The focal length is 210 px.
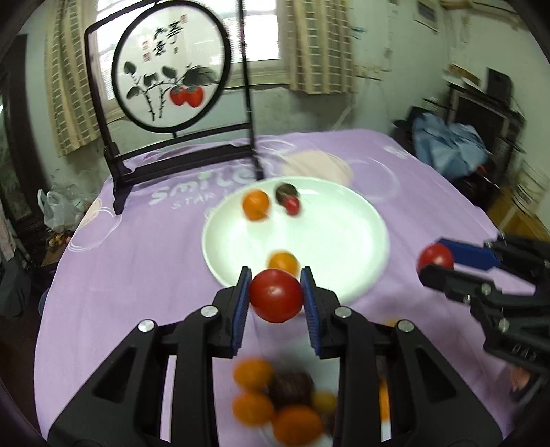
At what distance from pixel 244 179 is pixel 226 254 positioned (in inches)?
7.78

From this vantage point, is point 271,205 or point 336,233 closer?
point 336,233

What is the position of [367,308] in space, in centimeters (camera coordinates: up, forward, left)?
(-10.5, 21.4, -10.9)

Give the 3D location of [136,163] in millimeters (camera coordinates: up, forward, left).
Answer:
(156, 497, 395)

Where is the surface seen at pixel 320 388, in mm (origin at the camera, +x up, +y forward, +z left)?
(-164, 152, -44)

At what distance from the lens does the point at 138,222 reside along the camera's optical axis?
343mm

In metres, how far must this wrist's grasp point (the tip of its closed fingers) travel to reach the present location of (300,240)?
0.17

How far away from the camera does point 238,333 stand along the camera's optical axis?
0.07m

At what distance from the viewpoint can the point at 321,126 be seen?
1.08 meters

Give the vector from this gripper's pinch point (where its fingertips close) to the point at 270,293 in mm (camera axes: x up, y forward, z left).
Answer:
(-2, -31, 2)

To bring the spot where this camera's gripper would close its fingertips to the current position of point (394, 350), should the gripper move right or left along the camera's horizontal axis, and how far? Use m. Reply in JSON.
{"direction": "right", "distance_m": 0.041}

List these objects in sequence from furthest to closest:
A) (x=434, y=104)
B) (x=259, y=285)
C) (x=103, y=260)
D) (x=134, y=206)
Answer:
1. (x=434, y=104)
2. (x=134, y=206)
3. (x=103, y=260)
4. (x=259, y=285)

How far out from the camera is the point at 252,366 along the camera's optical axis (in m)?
0.15

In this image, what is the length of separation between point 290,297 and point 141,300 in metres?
0.23

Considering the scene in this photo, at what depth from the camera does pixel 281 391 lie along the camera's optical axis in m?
0.14

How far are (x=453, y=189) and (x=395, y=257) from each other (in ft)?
1.01

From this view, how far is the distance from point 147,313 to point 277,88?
1041 mm

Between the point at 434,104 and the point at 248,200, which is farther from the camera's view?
the point at 434,104

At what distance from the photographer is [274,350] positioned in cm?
18.7

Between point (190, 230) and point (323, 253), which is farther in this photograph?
point (190, 230)

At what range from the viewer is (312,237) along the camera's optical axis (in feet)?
0.98

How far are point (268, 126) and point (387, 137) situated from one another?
0.64m

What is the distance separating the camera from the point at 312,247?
0.939 ft

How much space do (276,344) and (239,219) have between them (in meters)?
0.20

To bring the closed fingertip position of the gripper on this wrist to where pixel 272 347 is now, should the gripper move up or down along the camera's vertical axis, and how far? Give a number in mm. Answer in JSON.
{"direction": "down", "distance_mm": 98}

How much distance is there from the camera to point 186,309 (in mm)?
221

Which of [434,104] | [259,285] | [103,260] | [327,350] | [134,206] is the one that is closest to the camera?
[327,350]
